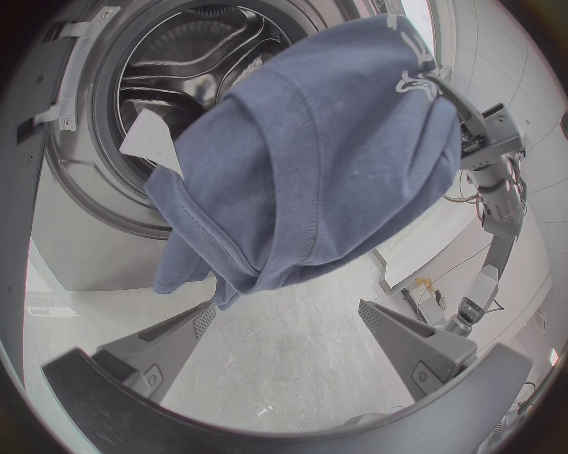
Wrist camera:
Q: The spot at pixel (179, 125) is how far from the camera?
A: 29.2 centimetres.
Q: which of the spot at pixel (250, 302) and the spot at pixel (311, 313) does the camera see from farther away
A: The spot at pixel (311, 313).
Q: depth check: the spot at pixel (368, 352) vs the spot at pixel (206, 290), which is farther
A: The spot at pixel (368, 352).
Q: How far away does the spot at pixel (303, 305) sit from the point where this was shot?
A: 66.6 centimetres.
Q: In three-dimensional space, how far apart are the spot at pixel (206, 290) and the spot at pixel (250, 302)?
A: 16.4 centimetres.
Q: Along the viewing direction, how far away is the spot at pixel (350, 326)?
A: 75.5 centimetres.
